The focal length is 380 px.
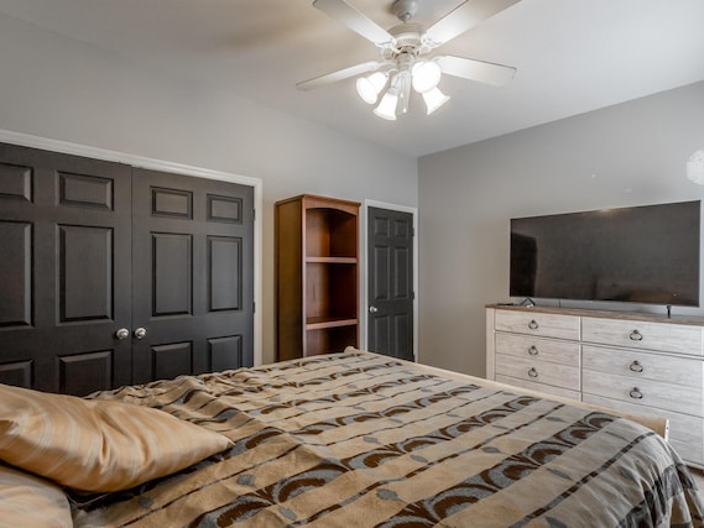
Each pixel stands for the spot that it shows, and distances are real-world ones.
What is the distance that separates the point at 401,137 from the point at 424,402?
2.97 meters

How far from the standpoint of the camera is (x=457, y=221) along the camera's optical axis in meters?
4.17

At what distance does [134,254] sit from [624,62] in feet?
11.1

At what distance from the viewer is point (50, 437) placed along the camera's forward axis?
28.8 inches

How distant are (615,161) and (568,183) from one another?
0.37 m

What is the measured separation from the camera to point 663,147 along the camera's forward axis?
2973 millimetres

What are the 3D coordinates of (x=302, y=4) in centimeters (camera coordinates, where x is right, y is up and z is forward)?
(-25, 130, 188)

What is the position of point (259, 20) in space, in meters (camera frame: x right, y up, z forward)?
(-0.50, 1.30, 1.99)

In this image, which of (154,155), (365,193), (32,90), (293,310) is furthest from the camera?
(365,193)

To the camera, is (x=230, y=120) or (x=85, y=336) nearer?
(x=85, y=336)

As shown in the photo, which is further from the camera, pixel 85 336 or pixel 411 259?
pixel 411 259

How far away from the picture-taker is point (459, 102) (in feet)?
9.94

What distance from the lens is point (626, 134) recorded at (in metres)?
3.13

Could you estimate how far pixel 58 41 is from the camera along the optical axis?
6.92 ft

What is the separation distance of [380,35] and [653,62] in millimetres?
1972

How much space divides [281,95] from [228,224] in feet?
3.54

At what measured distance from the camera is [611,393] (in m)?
2.76

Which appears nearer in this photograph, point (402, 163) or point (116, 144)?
point (116, 144)

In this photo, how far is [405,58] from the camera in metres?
1.96

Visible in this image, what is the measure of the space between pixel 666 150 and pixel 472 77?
1.95 meters

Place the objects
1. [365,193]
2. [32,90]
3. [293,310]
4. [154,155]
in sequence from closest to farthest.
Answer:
[32,90]
[154,155]
[293,310]
[365,193]

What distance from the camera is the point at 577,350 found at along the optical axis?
2919 mm

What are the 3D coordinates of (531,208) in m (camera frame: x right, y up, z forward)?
(1.69, 0.53, 3.66)
